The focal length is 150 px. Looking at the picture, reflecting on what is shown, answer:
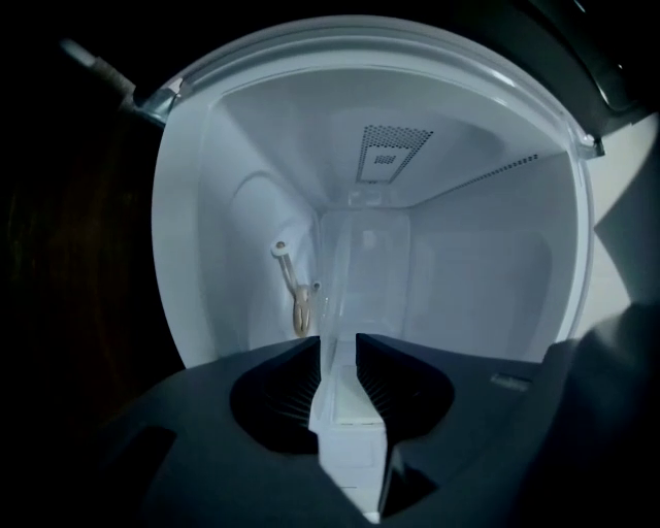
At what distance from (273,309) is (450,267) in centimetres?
23.2

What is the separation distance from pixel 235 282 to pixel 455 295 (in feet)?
0.82

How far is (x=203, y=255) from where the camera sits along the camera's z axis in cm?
5.6

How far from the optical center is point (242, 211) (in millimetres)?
77

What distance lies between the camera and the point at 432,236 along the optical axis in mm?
237

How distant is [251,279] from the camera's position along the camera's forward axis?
0.09m

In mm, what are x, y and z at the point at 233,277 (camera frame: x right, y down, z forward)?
(-53, 8, 74)

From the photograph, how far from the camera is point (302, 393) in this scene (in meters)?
0.07

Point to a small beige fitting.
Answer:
(298, 321)

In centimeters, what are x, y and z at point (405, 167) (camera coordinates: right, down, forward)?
(8.1, -10.6, 15.0)

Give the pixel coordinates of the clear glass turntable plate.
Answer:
(366,269)

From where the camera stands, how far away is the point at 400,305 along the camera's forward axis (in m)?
0.32

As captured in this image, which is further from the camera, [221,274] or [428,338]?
[428,338]

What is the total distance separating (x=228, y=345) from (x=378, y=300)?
30.3cm

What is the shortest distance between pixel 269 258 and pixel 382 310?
0.29 m

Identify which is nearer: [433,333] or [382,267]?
[433,333]

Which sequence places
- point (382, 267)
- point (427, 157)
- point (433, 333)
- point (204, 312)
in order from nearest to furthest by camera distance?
point (204, 312) → point (427, 157) → point (433, 333) → point (382, 267)

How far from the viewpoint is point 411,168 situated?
0.488ft

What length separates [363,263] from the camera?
1.040 feet
